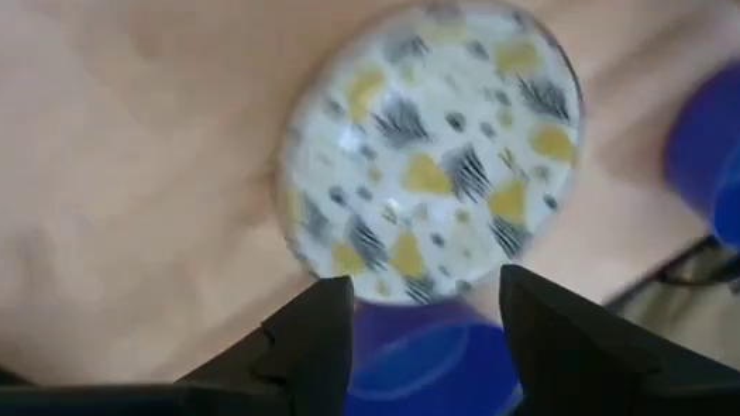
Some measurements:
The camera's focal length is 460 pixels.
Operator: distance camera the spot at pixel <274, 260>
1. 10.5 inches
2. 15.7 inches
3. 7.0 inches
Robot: 1.
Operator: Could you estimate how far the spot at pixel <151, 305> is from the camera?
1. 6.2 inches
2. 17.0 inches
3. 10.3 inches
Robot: 3.
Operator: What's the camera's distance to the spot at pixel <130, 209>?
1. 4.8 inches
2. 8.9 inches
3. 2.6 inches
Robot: 2.
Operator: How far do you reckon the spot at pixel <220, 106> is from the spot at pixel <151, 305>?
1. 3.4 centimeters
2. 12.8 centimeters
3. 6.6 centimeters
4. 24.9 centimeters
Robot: 2.
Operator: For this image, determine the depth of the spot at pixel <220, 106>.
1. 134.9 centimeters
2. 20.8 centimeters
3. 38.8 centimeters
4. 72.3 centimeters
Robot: 2.
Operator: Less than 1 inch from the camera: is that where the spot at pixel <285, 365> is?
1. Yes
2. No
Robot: 2.
